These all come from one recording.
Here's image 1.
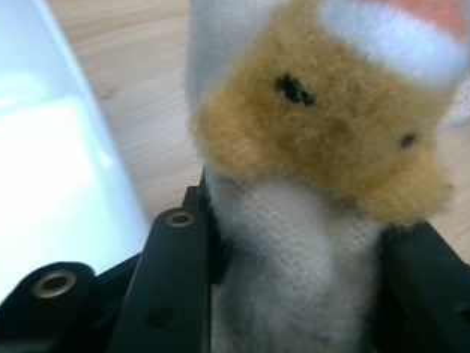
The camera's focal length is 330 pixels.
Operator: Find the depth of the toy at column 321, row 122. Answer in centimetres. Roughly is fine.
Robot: It's 6cm away.
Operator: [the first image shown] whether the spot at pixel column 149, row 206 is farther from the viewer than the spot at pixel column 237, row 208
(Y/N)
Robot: Y.
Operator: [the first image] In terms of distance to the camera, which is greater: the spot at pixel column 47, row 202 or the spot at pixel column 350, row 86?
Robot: The spot at pixel column 47, row 202 is deeper.
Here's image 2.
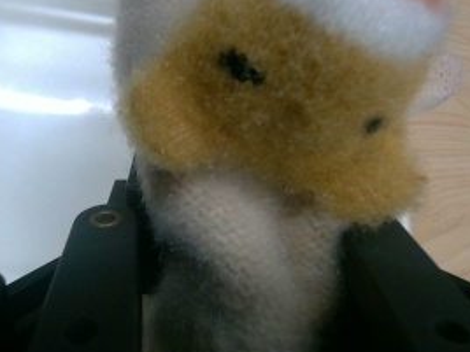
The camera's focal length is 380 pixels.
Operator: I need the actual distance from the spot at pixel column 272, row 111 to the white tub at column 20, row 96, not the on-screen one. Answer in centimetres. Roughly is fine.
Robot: Straight line: 19cm.
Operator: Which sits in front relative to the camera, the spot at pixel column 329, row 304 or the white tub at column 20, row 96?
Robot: the spot at pixel column 329, row 304
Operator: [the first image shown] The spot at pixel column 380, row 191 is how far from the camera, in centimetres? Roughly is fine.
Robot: Its depth is about 6cm.
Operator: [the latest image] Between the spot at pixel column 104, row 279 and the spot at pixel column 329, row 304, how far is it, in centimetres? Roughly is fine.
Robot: Around 4cm.
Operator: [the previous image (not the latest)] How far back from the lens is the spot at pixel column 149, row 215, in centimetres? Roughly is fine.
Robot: Approximately 24cm.
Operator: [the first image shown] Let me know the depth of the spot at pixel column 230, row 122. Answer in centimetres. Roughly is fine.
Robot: The spot at pixel column 230, row 122 sits about 6cm away.
